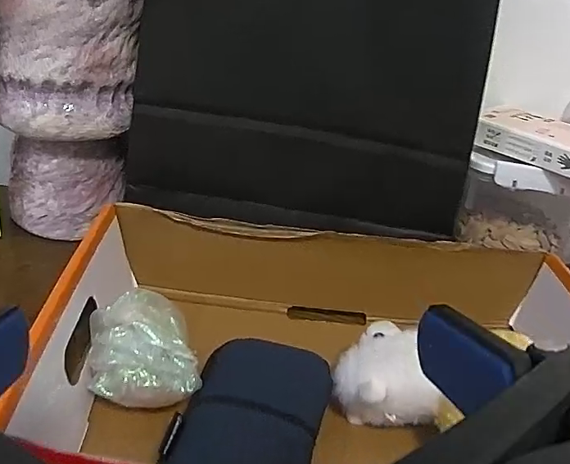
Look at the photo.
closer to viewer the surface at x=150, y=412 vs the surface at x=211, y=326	the surface at x=150, y=412
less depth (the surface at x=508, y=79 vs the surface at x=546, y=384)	the surface at x=546, y=384
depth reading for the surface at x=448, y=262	43 centimeters
